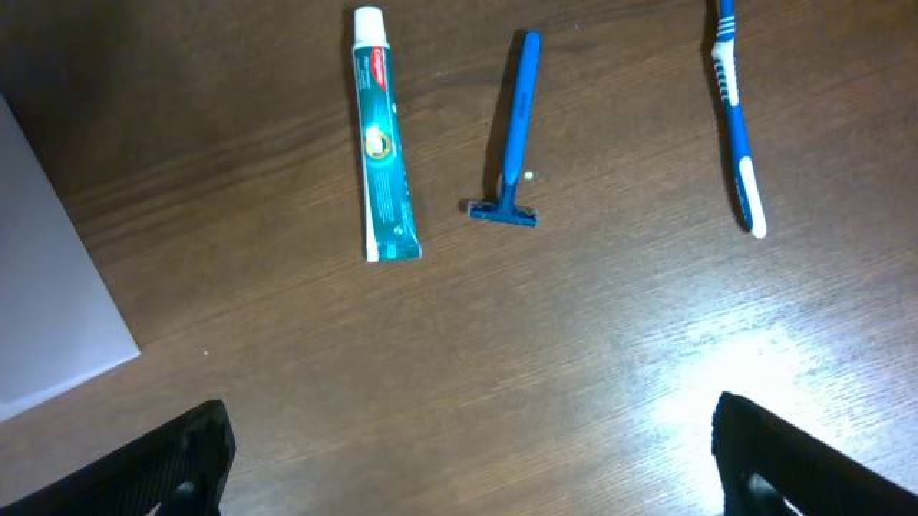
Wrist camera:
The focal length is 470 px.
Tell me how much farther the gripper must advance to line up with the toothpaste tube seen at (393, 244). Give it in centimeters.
18.9 centimeters
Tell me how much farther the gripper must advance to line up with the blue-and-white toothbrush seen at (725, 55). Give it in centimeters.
22.5 centimeters
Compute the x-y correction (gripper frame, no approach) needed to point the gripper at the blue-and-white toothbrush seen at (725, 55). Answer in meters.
0.157 meters right, 0.066 meters up
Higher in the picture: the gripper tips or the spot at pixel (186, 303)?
the spot at pixel (186, 303)
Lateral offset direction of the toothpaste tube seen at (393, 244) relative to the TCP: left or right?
left
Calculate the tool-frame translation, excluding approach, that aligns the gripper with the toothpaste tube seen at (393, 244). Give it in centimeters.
3.8 centimeters left, 4.0 centimeters down
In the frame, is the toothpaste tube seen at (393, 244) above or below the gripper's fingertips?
above
